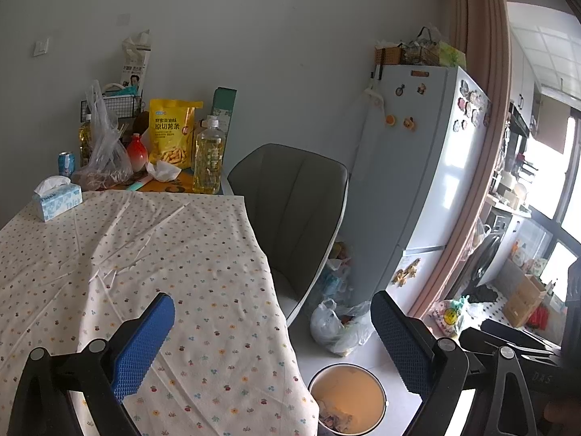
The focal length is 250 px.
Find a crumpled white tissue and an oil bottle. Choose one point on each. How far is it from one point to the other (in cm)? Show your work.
Crumpled white tissue: pixel (165, 170), depth ~ 83.0 cm
Oil bottle: pixel (208, 157), depth ~ 70.2 cm
Offset across the image ~ 20.2 cm
Depth offset = 83.0 - 70.2 = 12.8 cm
Distance = sqrt(offset across the image**2 + depth offset**2) = sqrt(20.2**2 + 12.8**2) = 23.9 cm
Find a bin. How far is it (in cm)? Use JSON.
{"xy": [317, 380], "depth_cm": 59.8}
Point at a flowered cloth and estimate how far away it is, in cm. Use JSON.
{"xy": [131, 273], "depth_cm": 37.6}
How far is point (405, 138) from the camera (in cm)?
95.2
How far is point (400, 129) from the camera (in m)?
0.975
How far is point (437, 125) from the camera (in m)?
0.785
